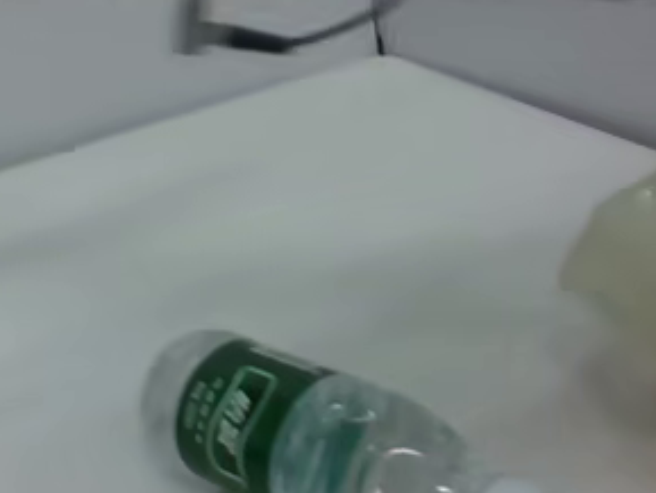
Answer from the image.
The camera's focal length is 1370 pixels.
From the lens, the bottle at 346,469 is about 19.1 inches away.
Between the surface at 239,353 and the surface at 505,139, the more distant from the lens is the surface at 505,139.
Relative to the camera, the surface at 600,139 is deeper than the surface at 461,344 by 7.9 inches.
